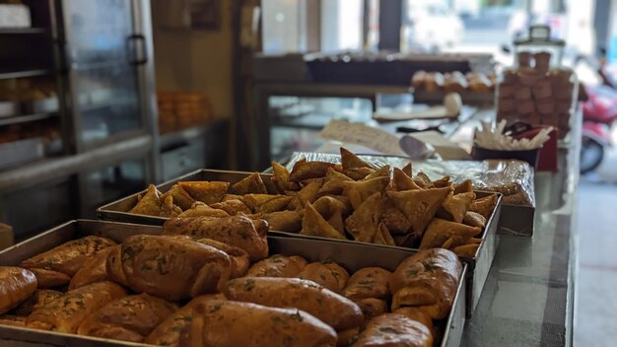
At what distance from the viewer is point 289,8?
558cm

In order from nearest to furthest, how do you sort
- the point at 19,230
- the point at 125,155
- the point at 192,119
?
the point at 19,230
the point at 125,155
the point at 192,119

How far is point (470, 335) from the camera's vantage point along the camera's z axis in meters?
1.01

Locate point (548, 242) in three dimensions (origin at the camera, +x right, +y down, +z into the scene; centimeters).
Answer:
(55, 16, 149)

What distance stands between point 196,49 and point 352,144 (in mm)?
3311

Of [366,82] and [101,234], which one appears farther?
[366,82]

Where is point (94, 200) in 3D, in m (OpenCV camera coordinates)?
(-1.21, 0.15, 3.66)

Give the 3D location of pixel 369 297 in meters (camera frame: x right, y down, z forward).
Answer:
(0.08, 0.17, 0.89)

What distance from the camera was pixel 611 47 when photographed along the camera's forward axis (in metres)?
6.82

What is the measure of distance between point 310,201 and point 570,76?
67.6 inches

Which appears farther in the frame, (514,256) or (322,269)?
(514,256)

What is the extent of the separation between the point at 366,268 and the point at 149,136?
3.26 metres

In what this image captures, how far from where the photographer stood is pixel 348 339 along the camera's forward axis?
779mm

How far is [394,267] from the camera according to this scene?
3.21 feet

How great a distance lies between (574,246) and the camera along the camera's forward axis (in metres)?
1.61

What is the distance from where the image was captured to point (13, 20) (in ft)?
9.71

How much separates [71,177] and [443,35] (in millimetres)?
5068

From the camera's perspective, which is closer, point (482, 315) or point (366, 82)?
point (482, 315)

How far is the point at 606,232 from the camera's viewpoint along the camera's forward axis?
456cm

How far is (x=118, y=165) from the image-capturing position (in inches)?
150

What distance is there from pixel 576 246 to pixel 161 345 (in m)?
1.32

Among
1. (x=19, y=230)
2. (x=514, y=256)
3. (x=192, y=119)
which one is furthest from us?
(x=192, y=119)

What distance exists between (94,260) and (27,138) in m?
2.51
